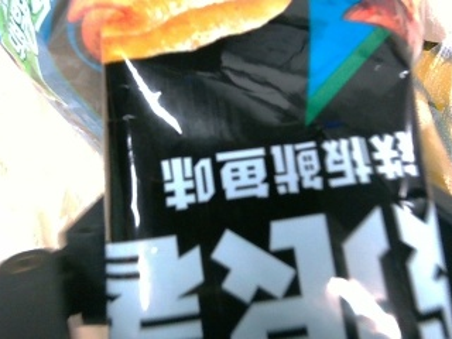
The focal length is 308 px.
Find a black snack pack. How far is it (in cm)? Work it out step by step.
Pixel: (262, 169)
Edge pixels: (108, 171), (422, 169)
Span in the image = √((422 - 108)² + (171 - 169)²) = 314 px
Physical span ≈ 4.1 cm
Depth = focal length · physical span / span in the image = 308 · 4.1 / 314 = 4.0 cm
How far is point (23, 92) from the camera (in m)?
0.132
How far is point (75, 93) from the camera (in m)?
0.069
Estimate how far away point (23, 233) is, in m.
0.133
